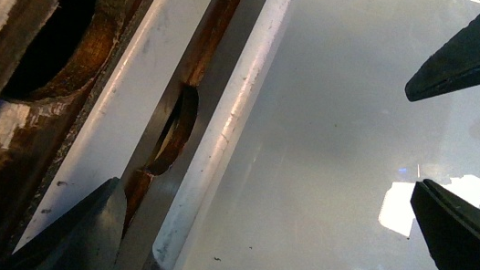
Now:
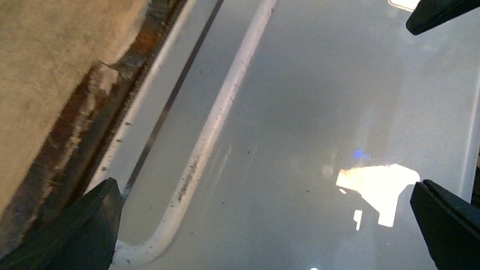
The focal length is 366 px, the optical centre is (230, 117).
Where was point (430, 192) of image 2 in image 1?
on the gripper
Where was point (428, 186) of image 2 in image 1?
on the gripper
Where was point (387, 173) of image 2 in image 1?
out of view
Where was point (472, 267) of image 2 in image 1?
on the gripper
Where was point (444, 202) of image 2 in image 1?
on the gripper
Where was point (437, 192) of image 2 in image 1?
on the gripper
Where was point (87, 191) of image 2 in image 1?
on the gripper
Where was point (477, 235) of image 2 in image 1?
on the gripper
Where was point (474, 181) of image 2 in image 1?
out of view
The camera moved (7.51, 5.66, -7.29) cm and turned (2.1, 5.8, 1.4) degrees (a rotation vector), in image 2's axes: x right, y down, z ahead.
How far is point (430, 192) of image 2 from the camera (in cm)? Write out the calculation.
Same point in image 1: it moves with the camera, so can't triangulate
Depth ~ 9.4 cm
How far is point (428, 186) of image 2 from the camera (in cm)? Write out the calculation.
Same point in image 1: it moves with the camera, so can't triangulate
Depth ~ 9.6 cm
